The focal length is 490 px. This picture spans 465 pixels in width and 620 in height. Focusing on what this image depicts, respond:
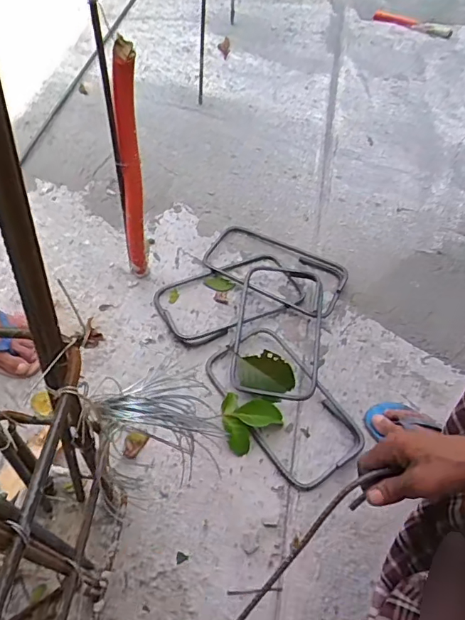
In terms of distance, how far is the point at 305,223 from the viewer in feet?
3.897

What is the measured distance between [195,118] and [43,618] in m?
1.189

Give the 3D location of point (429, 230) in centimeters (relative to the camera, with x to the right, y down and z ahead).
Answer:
(50.4, -20.3, 124.7)

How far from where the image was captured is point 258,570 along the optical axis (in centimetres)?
74.1

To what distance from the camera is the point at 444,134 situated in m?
1.542

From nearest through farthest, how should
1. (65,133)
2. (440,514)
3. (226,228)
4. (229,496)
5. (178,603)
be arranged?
1. (440,514)
2. (178,603)
3. (229,496)
4. (226,228)
5. (65,133)

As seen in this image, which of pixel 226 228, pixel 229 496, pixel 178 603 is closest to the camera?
pixel 178 603

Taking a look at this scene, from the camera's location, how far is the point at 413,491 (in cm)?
47.4

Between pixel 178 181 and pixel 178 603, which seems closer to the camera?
pixel 178 603

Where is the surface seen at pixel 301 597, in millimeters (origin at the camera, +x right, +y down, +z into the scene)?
(103, 431, 729)

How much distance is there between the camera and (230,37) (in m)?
1.634

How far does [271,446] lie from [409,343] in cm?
38.5

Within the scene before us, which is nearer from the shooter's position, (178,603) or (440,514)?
(440,514)

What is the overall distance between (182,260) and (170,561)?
60.1 centimetres

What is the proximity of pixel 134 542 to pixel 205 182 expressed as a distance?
85.1cm

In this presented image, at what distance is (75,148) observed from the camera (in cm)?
128.1

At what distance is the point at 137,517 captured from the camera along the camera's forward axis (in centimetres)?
76.8

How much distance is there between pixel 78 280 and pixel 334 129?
0.903 meters

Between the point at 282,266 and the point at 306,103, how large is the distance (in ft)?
2.252

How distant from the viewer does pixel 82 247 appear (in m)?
1.070

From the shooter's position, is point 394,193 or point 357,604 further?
point 394,193

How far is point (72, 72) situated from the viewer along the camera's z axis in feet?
4.779

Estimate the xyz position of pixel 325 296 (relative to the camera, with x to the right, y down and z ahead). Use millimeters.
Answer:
(207, -29, 1074)
